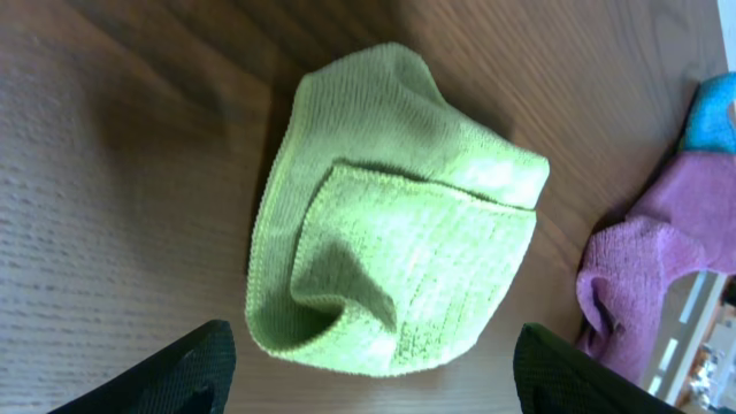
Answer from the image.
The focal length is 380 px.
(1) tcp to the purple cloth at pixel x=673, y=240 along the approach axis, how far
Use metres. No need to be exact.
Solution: 0.26 metres
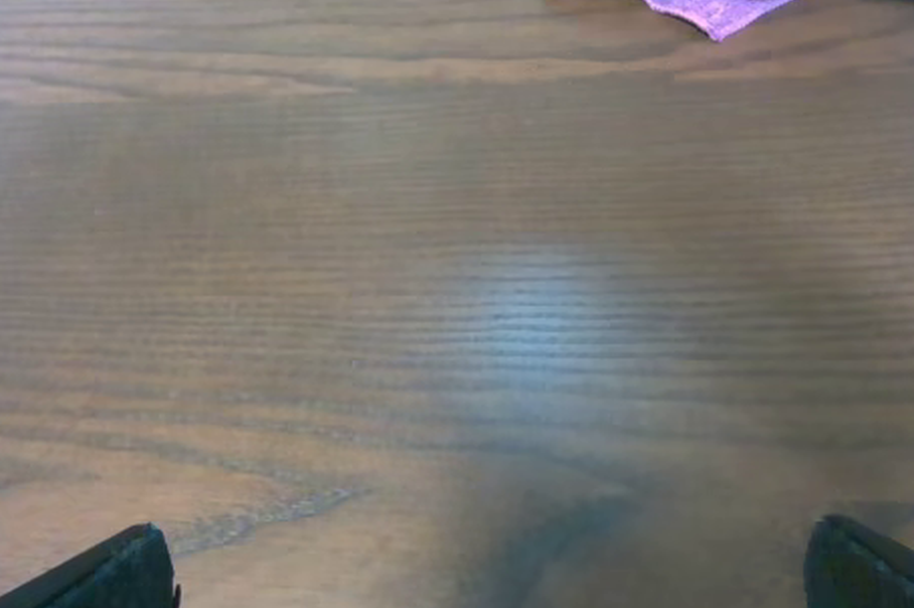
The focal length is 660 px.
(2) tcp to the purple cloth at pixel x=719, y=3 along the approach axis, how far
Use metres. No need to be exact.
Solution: 0.25 metres
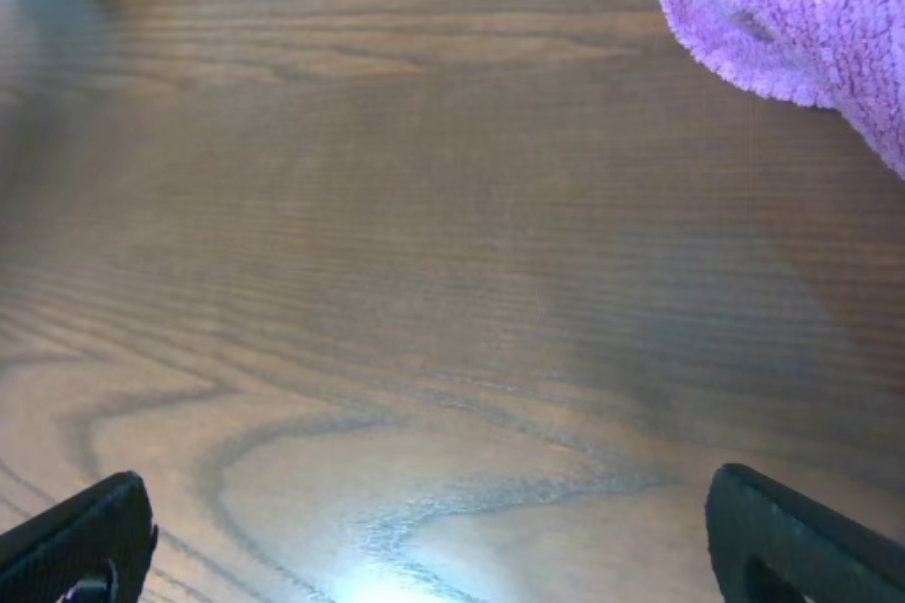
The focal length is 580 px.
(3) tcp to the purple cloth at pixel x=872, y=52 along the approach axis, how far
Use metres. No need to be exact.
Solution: 0.10 metres
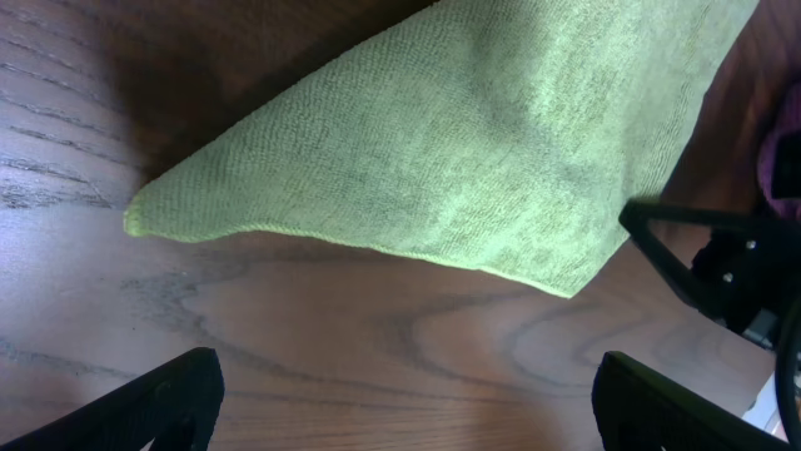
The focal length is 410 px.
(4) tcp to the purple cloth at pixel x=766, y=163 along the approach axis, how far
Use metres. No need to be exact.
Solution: 0.27 metres
